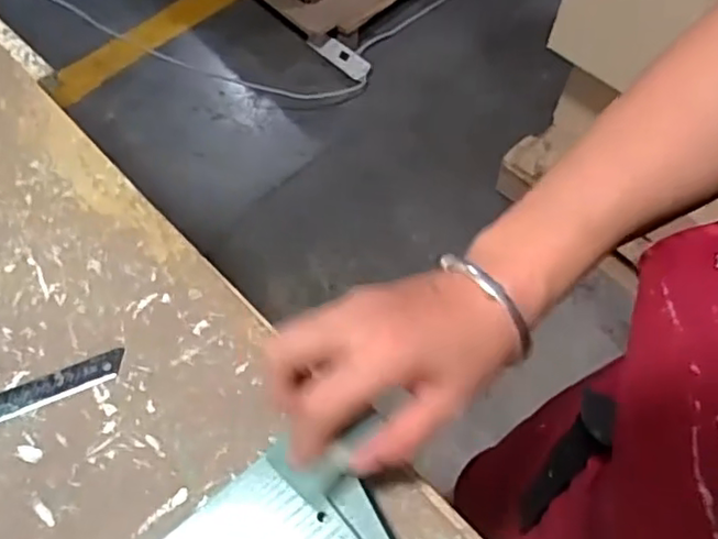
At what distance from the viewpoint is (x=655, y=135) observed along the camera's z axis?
35.6cm

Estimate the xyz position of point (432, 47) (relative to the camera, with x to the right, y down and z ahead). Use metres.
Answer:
(0.202, -0.610, 1.906)

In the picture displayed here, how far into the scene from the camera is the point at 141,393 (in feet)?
1.346

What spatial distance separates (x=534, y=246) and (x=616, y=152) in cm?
6.9

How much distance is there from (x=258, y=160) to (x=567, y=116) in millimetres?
761

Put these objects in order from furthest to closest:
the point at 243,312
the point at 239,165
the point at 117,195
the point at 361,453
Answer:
the point at 239,165 → the point at 117,195 → the point at 243,312 → the point at 361,453

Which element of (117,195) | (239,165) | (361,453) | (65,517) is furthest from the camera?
(239,165)

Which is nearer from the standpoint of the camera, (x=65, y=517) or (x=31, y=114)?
(x=65, y=517)

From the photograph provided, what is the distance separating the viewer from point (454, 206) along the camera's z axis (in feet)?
4.985

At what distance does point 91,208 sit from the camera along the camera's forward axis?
47.7cm

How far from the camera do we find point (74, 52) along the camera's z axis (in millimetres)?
1849

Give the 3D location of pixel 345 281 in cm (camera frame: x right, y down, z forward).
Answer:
(-3.0, 2.6, 150.9)

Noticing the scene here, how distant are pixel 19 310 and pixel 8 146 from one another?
14.4 cm

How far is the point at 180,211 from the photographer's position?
151.9cm

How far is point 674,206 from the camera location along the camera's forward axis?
1.177 ft

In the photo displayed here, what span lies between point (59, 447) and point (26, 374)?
0.054m

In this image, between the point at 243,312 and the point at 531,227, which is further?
the point at 243,312

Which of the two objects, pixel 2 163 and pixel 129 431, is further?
pixel 2 163

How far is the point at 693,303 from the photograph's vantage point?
0.795 feet

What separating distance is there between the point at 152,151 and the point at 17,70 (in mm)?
1200

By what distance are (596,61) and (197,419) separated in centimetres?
101.2

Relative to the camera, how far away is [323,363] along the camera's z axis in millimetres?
315

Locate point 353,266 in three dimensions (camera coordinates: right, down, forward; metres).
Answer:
(-0.013, -0.006, 1.516)
